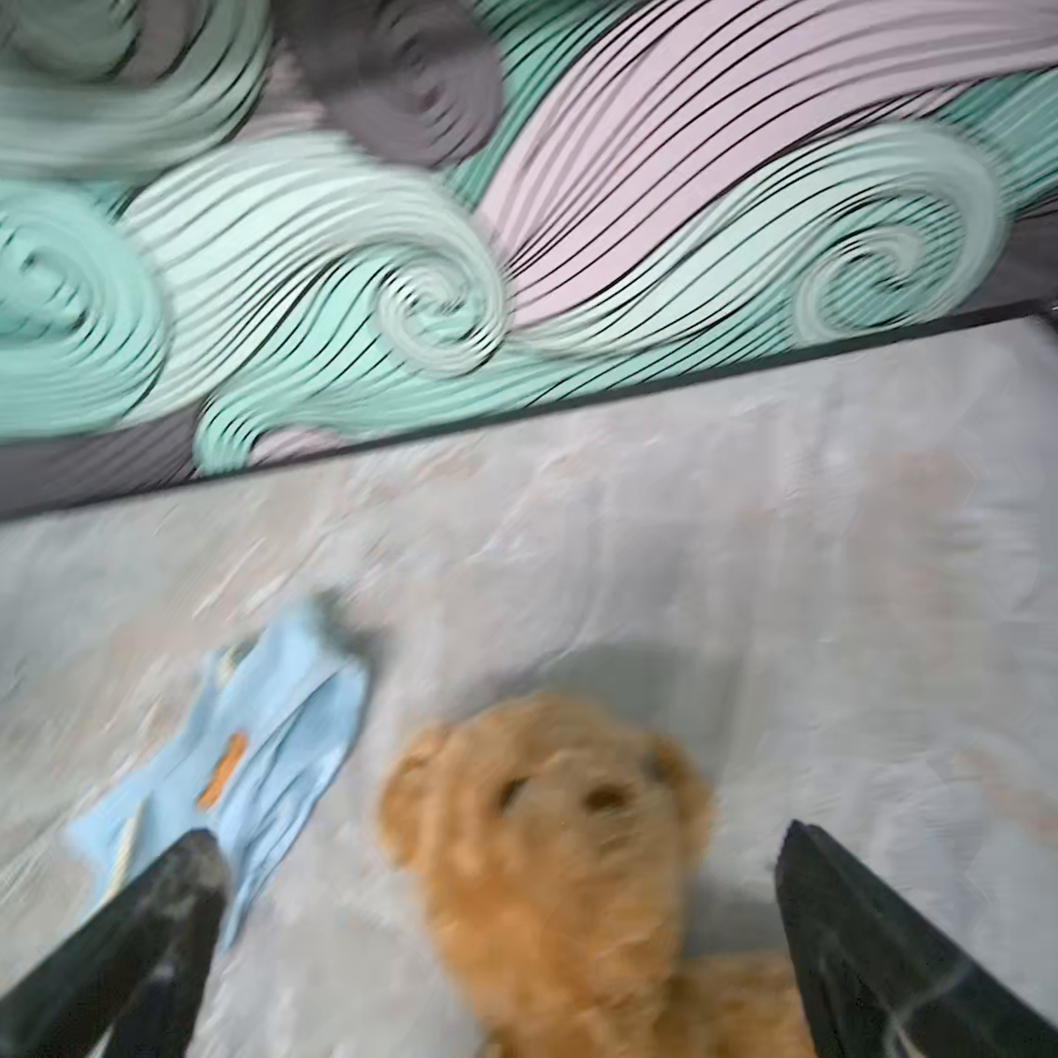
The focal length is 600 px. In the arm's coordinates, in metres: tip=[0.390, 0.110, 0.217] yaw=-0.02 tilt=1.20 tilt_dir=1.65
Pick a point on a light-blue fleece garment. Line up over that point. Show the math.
Light-blue fleece garment: at (294, 692)
Spot straight below the gripper: (594, 971)
Offset right in the image ≈ -0.168 m
Offset up in the image ≈ 0.137 m
Image right, in the arm's axes = (cos(yaw), sin(yaw)) = (cos(-0.02), sin(-0.02)) = (1.000, -0.020)
Image up, in the arm's axes = (-sin(yaw), cos(yaw)) = (0.020, 1.000)
Move = offset right × image right + offset up × image up = -0.168 × (1.000, -0.020) + 0.137 × (0.020, 1.000) = (-0.165, 0.140) m
Target = tip + move = (0.390, 0.110) + (-0.165, 0.140) = (0.225, 0.250) m
Length of the move = √((-0.165)² + 0.140²) = 0.216 m
Lined up before the move (within 0.02 m)? 0.216 ≥ 0.02, so no
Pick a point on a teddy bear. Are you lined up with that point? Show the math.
Teddy bear: at (547, 813)
Spot straight below the gripper: (594, 971)
Offset right in the image ≈ -0.009 m
Offset up in the image ≈ 0.042 m
Image right, in the arm's axes = (cos(yaw), sin(yaw)) = (cos(-0.02), sin(-0.02)) = (1.000, -0.020)
Image up, in the arm's axes = (-sin(yaw), cos(yaw)) = (0.020, 1.000)
Move = offset right × image right + offset up × image up = -0.009 × (1.000, -0.020) + 0.042 × (0.020, 1.000) = (-0.008, 0.042) m
Target = tip + move = (0.390, 0.110) + (-0.008, 0.042) = (0.382, 0.152) m
Length of the move = √((-0.008)² + 0.042²) = 0.043 m
Lined up (within 0.02 m)? 0.043 ≥ 0.02, so no
